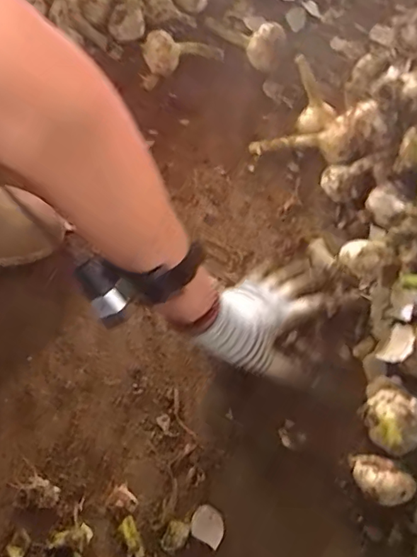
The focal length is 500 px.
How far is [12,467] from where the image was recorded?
17.65 inches

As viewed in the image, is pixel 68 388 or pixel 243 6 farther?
pixel 243 6

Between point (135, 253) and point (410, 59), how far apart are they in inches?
16.08

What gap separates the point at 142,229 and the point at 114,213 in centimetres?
2.4

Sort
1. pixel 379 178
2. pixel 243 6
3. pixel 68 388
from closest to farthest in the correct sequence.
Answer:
pixel 68 388
pixel 379 178
pixel 243 6

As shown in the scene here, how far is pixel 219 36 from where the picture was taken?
2.332 ft

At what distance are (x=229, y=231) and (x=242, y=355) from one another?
0.628ft

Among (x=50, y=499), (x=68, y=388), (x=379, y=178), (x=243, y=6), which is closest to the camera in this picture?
(x=50, y=499)

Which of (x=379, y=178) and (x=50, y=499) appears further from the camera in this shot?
(x=379, y=178)

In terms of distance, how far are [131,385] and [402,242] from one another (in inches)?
12.68

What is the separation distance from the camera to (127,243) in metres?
0.368

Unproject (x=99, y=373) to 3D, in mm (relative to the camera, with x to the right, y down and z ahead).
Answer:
(-115, 100, 499)

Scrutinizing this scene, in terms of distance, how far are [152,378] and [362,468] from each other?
0.215m

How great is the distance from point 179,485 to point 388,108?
0.443m

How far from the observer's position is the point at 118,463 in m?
0.466

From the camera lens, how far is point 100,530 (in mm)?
439

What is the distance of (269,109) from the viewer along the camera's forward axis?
678mm

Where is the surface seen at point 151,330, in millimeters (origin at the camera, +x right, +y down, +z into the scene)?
(-63, 56, 521)

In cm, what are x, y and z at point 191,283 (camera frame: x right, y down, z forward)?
(-1.7, 0.5, 41.8)

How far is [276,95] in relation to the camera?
0.688m

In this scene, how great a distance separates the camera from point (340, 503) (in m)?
0.480

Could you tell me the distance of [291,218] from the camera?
614 millimetres

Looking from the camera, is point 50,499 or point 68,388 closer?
point 50,499
